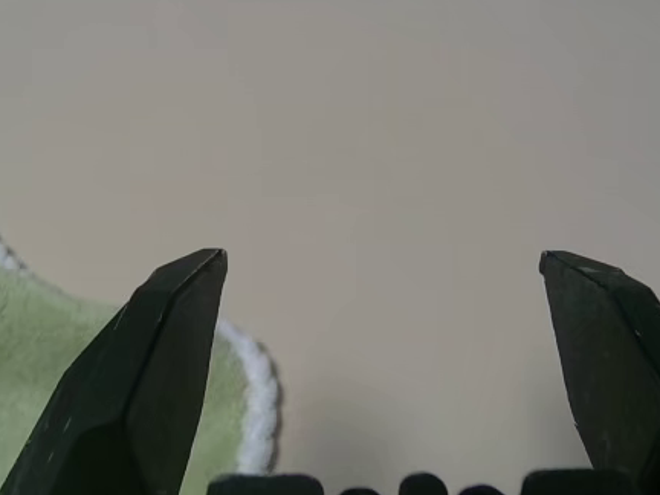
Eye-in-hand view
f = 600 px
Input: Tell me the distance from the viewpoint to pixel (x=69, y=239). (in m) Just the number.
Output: 0.212
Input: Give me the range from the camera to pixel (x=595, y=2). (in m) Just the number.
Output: 0.324
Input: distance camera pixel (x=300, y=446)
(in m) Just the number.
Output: 0.165
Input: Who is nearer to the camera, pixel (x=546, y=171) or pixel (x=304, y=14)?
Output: pixel (x=546, y=171)
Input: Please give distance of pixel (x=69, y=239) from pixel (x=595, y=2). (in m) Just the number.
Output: 0.292
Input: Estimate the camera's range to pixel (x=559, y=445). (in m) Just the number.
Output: 0.166
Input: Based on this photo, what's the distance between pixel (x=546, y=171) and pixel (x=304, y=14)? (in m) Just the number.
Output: 0.156
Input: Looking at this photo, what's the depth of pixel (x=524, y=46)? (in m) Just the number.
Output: 0.294
